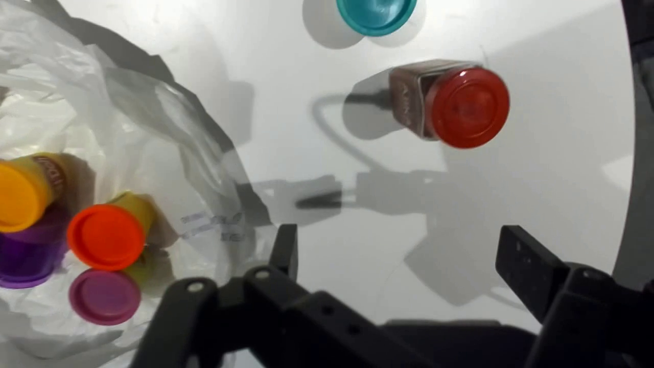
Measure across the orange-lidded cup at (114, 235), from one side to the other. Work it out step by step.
Physical span ≈ 5.0 cm
Edge pixels: (102, 204), (128, 267)
Apparent span = √((128 - 102)² + (267 - 204)²) = 68 px
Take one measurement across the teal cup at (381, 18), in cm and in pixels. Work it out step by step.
Physical span ≈ 4.1 cm
Edge pixels: (342, 18), (409, 18)
Apparent span = 409 - 342 = 67 px
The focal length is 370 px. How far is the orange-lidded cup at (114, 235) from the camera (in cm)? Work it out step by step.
Distance from the camera = focal length × physical span / apparent span = 370 × 5.0 / 68 = 27.2 cm
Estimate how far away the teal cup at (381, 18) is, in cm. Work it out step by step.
Distance from the camera = focal length × physical span / apparent span = 370 × 4.1 / 67 = 22.6 cm
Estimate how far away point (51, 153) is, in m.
0.299
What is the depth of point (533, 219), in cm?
35.2
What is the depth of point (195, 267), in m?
0.329
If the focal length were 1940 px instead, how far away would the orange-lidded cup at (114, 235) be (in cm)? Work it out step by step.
Distance from the camera = focal length × physical span / apparent span = 1940 × 5.0 / 68 = 142.6 cm
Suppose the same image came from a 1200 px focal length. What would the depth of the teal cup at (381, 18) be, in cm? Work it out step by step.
Distance from the camera = focal length × physical span / apparent span = 1200 × 4.1 / 67 = 73.4 cm
